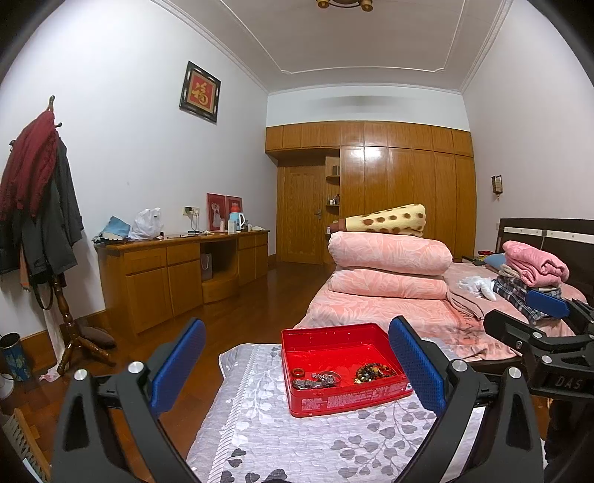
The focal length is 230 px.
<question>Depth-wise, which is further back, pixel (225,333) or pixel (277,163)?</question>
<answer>pixel (277,163)</answer>
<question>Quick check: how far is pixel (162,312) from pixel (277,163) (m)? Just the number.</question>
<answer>3.53</answer>
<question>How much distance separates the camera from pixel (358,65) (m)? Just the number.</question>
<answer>2.50</answer>
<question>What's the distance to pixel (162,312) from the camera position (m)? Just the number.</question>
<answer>1.43</answer>
